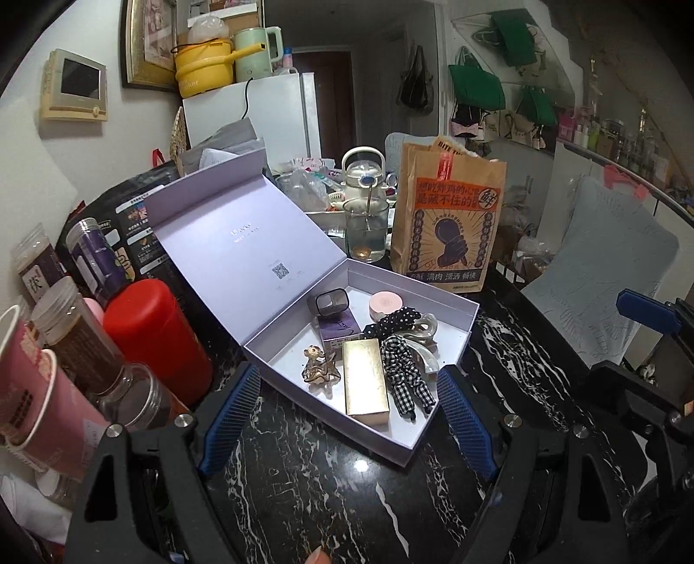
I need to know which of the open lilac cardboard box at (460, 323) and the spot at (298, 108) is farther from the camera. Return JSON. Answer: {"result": "spot at (298, 108)"}
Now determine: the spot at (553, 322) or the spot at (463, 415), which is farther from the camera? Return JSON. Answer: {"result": "spot at (553, 322)"}
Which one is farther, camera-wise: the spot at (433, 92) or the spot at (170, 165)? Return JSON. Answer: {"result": "spot at (433, 92)"}
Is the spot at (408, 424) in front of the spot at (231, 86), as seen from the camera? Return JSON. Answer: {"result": true}
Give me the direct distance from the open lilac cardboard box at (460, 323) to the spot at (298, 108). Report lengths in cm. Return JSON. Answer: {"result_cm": 94.7}
